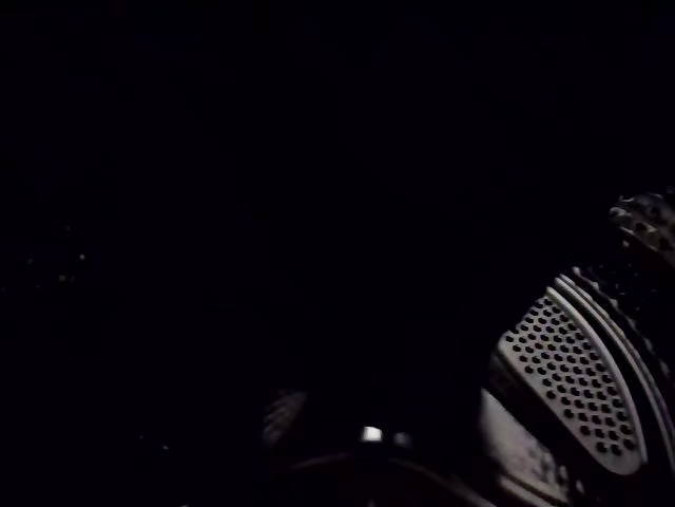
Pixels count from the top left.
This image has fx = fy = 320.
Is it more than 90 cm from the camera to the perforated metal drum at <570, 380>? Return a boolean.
false
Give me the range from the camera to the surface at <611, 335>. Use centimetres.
37.3 cm
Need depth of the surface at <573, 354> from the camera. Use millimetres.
382 mm
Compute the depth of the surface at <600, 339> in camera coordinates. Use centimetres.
37.5 cm
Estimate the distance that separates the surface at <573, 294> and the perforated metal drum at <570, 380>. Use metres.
0.106 m
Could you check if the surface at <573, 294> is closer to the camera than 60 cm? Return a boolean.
true
